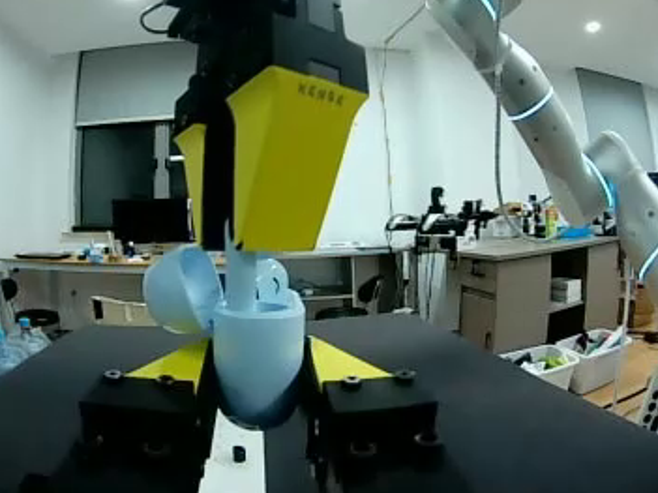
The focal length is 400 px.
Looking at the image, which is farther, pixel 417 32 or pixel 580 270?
pixel 417 32

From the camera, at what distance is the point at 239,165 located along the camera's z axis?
0.082 m

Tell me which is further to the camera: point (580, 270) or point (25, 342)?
point (580, 270)

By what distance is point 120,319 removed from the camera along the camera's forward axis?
142.8 cm

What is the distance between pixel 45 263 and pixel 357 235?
2256mm

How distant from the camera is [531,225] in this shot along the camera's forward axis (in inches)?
101.38

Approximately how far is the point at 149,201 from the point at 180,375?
283.6cm

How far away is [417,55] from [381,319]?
3.009 m

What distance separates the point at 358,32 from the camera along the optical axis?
2837mm

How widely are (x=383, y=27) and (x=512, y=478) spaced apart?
10.277ft

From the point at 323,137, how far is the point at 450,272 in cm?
225.2

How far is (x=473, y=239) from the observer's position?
215.8cm

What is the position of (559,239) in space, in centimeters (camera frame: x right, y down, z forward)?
(136.7, 0.4, 204.6)

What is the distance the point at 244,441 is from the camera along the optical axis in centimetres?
32.1

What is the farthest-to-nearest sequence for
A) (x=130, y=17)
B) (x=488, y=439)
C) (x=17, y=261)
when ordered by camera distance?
(x=130, y=17) > (x=17, y=261) > (x=488, y=439)

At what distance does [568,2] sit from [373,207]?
2.298m

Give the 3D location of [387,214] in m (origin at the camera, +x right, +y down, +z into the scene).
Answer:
(0.470, -0.247, 3.153)

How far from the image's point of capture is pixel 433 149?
10.000 ft

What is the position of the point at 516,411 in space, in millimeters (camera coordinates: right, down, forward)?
(199, 174, 353)

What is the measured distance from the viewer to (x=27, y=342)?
1397 millimetres

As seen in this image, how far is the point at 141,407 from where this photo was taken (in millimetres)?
73

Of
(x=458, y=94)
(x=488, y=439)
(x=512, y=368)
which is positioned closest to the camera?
(x=488, y=439)

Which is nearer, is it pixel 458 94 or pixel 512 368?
pixel 512 368
